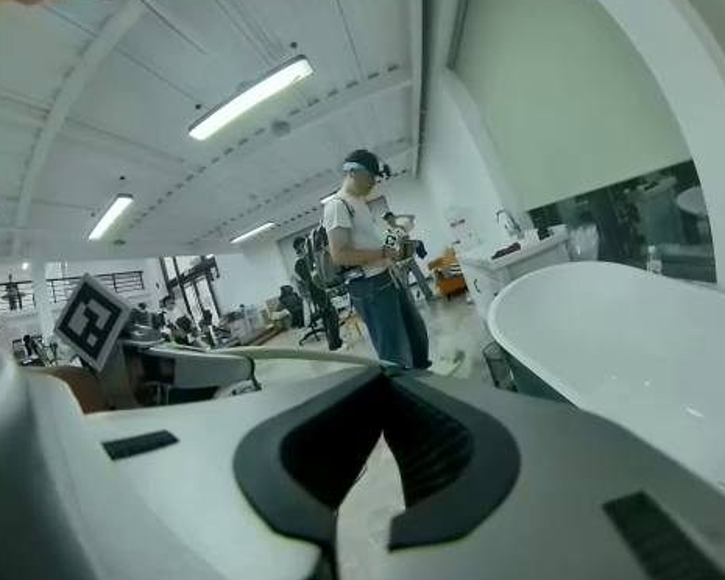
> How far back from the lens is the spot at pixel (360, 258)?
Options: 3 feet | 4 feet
4 feet
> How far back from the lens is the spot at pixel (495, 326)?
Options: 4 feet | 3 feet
3 feet
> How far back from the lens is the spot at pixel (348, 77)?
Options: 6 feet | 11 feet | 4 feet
6 feet
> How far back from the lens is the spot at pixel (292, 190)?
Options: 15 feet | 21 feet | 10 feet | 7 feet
15 feet
